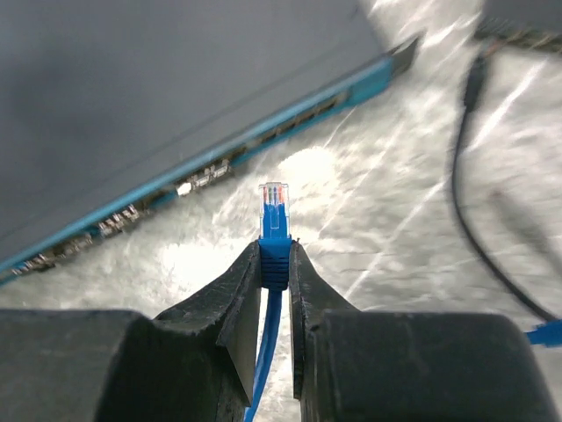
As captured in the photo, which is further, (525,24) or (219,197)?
(219,197)

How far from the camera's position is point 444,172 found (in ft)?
0.718

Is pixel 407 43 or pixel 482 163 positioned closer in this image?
pixel 407 43

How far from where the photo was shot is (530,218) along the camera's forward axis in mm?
207

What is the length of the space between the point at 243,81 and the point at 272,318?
0.450 feet

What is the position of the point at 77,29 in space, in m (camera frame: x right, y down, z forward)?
(-0.143, -0.122, 0.233)

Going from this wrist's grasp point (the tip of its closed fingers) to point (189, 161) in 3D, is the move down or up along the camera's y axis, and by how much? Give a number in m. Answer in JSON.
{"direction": "up", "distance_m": 0.048}

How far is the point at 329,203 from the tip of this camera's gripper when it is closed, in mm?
94

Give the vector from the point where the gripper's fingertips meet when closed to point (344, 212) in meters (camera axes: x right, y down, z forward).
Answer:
(0.044, -0.016, 0.083)

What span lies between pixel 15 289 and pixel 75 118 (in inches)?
6.62

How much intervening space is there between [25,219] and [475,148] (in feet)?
0.999

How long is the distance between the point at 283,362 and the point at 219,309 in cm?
17.9

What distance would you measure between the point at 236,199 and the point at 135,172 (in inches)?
2.72

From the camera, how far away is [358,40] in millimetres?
190

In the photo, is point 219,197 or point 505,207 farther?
point 219,197

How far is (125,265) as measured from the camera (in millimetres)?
268

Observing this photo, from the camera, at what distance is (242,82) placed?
20.5 cm

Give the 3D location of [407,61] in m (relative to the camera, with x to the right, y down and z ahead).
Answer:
(0.073, -0.090, 0.210)

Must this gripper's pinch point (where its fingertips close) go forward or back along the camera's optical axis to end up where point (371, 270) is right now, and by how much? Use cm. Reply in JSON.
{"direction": "forward", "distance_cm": 7.7}

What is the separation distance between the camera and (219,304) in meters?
0.083

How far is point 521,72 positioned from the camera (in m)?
0.211

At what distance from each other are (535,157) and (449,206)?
57 millimetres

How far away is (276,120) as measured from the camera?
201mm

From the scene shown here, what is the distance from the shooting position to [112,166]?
0.223 m

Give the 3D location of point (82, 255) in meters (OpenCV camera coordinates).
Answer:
(-0.166, 0.037, 0.277)
